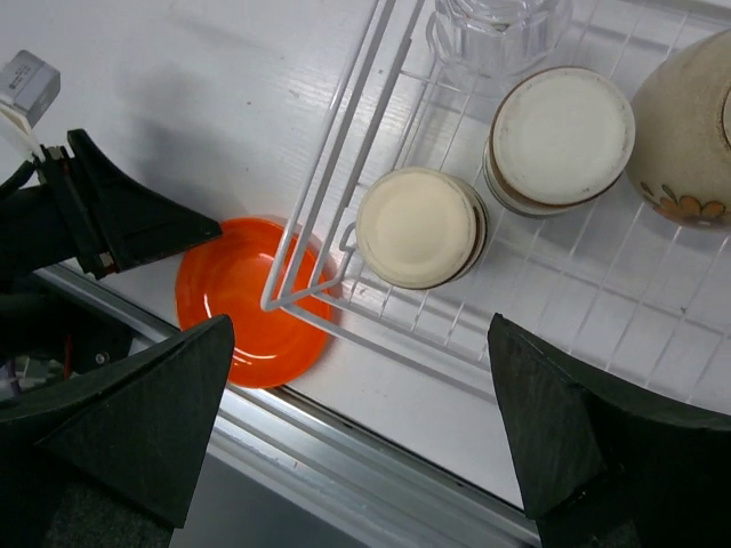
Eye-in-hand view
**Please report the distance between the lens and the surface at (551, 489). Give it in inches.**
Maybe 3.8 in.

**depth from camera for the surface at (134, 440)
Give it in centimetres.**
That's 9.1 cm.

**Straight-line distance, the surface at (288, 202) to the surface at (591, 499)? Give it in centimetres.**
That's roughly 34.8 cm.

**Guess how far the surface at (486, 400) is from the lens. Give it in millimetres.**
Roughly 367 mm.

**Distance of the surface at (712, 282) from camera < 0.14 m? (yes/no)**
No.

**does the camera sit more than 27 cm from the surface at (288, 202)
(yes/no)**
Yes.

